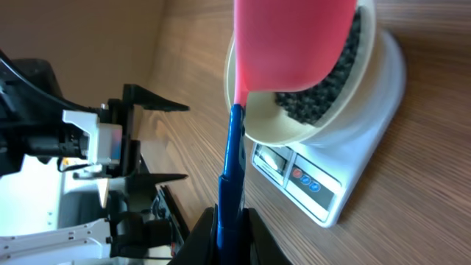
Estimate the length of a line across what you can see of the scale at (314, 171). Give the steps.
True span: about 17.9 cm
Edges: (284, 193), (404, 87)
Span in pixels = sqrt((404 - 284)^2 + (193 - 87)^2) = 160 px
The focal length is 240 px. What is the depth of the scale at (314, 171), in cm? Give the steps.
Distance = focal length * true span / span in pixels = 240 * 17.9 / 160 = 26.9 cm
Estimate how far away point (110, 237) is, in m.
0.465
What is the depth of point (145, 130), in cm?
89.9
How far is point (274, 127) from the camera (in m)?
0.274
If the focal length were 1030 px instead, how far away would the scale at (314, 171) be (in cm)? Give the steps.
Distance = focal length * true span / span in pixels = 1030 * 17.9 / 160 = 115.2 cm
